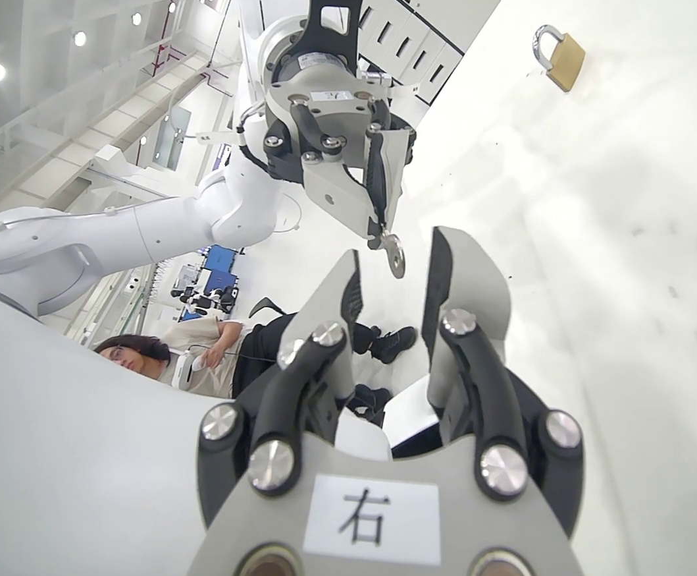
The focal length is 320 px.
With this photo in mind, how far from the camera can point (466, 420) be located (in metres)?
0.071

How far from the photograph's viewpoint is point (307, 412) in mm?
76

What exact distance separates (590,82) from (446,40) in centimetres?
230.4

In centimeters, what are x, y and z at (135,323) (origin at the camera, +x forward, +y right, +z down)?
(505.7, -320.7, 52.9)

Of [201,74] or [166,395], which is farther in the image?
[201,74]

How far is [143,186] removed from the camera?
4.388 m

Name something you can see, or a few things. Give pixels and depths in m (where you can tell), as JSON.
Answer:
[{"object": "brass padlock", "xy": [561, 62], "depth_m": 0.264}, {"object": "small silver key", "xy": [395, 254]}]

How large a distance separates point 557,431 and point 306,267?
3387 millimetres

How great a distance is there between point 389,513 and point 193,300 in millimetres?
5173

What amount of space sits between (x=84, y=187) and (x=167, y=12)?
3.166 m

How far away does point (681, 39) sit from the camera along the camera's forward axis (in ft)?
0.605

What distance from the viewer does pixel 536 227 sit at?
276mm

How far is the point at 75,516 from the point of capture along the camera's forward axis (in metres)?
0.274

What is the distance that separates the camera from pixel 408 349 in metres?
1.637

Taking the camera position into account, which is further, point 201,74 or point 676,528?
point 201,74

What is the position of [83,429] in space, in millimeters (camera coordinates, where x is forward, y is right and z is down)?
(305, -240, 129)

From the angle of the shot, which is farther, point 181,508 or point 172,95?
point 172,95

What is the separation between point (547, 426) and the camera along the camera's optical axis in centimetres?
6.7
